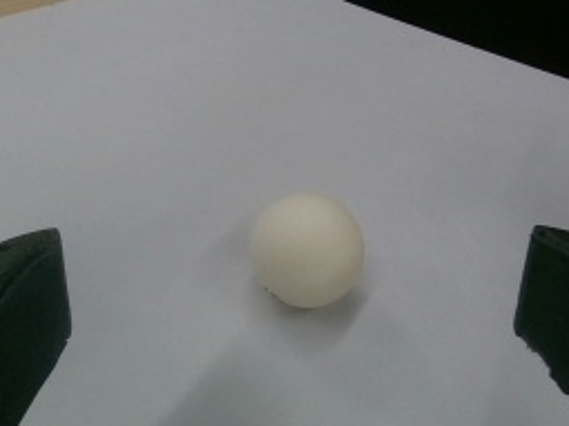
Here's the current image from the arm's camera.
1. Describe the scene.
A plain, off-white ball sits on a pale, flat surface between two dark gripper fingers at the left and right edges. A black area shows at the top right, and a bit of tan is visible in the top left corner.
2. Compare the depth of the point at (554, 143) and the point at (567, 50). Which is farther?
point at (567, 50)
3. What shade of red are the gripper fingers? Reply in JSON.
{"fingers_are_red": false, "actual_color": "very dark, nearly black"}
4. Which of the point at (284, 30) or the ball seen at (306, 250) is the shorter distance from the camera?
ball seen at (306, 250)
5. Depth to the point at (304, 208), please. Use inches.
6.3
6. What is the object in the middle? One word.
Ball
7. Work out which of the point at (344, 302) and the point at (297, 413) is closer to the camera.
point at (297, 413)
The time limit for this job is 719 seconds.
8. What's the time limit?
The time limit is 719 seconds.
